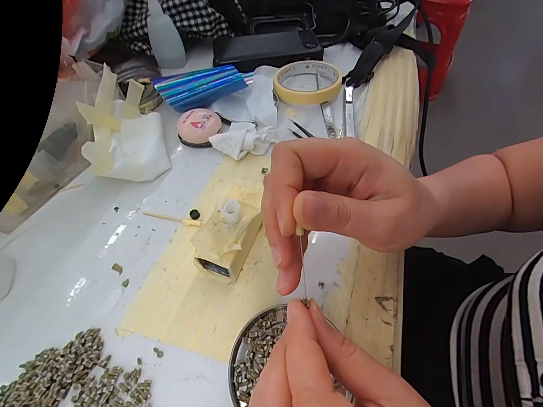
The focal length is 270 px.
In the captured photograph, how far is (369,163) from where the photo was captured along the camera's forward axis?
14.2 cm

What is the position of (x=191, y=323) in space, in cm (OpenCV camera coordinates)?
(-6.0, 9.0, 20.0)

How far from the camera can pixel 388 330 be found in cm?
19.4

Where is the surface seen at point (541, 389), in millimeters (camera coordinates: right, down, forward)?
(173, 119, 170)

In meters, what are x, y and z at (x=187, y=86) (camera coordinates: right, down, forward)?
(-0.098, -0.136, 0.309)

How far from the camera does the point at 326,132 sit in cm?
31.7

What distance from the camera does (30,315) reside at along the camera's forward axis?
20.7 cm

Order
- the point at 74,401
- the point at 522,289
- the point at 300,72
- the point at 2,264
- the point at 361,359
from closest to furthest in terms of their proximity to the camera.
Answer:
1. the point at 361,359
2. the point at 74,401
3. the point at 522,289
4. the point at 2,264
5. the point at 300,72

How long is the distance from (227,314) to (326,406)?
0.388 ft

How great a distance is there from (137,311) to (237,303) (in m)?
0.08

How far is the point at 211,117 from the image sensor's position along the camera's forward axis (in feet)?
0.98

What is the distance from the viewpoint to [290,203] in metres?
0.13

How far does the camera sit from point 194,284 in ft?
0.71

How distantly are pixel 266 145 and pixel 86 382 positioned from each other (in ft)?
0.81

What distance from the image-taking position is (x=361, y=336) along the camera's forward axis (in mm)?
192

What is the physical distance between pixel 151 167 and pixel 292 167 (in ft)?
0.64

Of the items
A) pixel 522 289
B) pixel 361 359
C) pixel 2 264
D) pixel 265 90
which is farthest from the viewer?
pixel 265 90

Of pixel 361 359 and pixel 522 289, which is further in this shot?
pixel 522 289

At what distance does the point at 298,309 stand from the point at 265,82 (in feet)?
1.02

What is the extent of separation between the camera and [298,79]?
15.16 inches

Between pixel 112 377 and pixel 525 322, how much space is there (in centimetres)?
29.5

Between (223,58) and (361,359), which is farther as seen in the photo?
(223,58)

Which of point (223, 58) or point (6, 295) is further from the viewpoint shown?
point (223, 58)
